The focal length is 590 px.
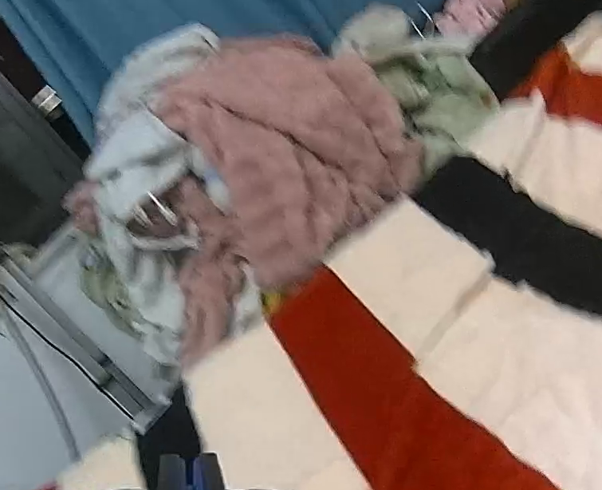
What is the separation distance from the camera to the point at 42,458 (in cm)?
179.2

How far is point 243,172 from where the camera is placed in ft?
3.58

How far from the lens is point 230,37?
1693 mm

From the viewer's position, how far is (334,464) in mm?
398

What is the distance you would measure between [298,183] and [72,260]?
85.8cm

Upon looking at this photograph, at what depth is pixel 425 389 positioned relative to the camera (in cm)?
41.0

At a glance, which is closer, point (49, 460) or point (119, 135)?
point (119, 135)

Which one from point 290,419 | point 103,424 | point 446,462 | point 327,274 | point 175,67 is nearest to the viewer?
point 446,462

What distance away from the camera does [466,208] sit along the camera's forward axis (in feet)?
1.85

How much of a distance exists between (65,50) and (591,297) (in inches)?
62.10

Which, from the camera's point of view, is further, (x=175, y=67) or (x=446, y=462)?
(x=175, y=67)

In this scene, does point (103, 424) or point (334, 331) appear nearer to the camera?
point (334, 331)

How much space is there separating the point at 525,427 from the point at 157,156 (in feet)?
3.31

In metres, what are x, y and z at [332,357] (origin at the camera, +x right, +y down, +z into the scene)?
(0.029, 0.096, 0.512)

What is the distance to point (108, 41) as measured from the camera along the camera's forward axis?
1.59 m

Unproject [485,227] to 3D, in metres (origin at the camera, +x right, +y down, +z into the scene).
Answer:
(0.168, -0.020, 0.524)

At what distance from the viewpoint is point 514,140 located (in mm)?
598

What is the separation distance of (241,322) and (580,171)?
800 millimetres

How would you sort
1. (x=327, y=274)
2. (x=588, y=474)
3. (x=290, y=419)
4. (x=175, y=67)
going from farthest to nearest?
(x=175, y=67) > (x=327, y=274) > (x=290, y=419) > (x=588, y=474)

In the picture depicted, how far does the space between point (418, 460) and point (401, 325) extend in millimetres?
154

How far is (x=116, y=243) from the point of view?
1258mm

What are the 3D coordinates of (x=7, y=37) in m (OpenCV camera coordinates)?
(-0.930, -0.726, 1.719)

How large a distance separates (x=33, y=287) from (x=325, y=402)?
4.062 ft
